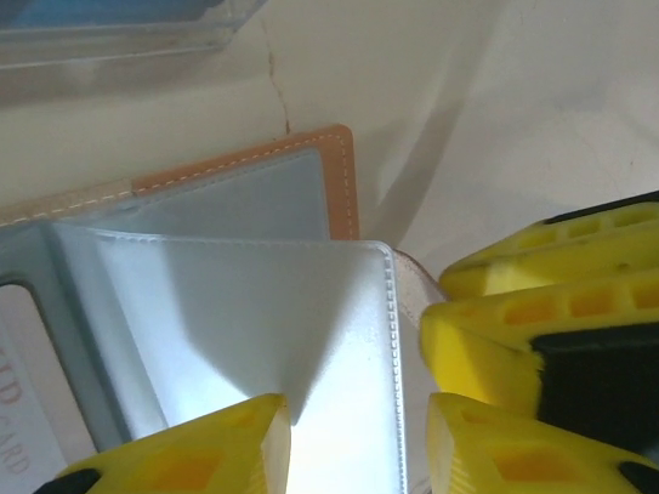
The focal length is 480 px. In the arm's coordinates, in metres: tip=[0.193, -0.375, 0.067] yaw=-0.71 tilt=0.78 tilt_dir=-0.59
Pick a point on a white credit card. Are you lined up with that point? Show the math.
White credit card: at (24, 431)
Where the gripper would land if lowered straight down: (358, 417)
Gap right in the image ≈ -0.048 m
Gap up in the image ≈ 0.002 m
Image right, in the arm's axes = (cos(yaw), sin(yaw)) = (cos(-0.71), sin(-0.71)) = (0.758, -0.652)
Image up, in the arm's axes = (-sin(yaw), cos(yaw)) = (0.652, 0.758)
Move = gap right × image right + gap up × image up = -0.048 × (0.758, -0.652) + 0.002 × (0.652, 0.758) = (-0.035, 0.033) m
New position = tip + move = (0.193, -0.375) + (-0.035, 0.033) = (0.158, -0.342) m
Distance to move = √((-0.035)² + 0.033²) = 0.048 m
Lined up (within 0.02 m)? 0.048 ≥ 0.02, so no
